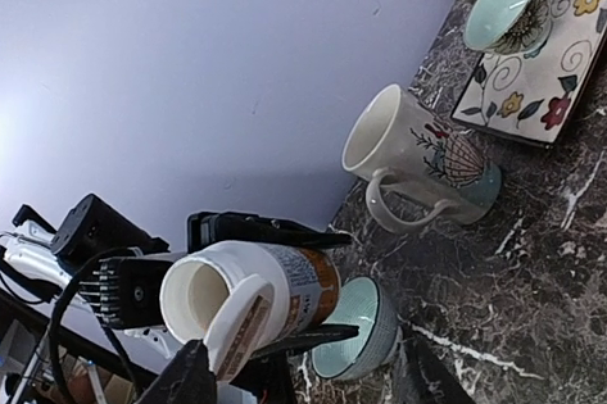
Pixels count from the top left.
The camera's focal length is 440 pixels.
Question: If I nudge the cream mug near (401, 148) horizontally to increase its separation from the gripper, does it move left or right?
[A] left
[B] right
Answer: B

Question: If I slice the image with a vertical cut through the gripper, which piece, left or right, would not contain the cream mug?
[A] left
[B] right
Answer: A

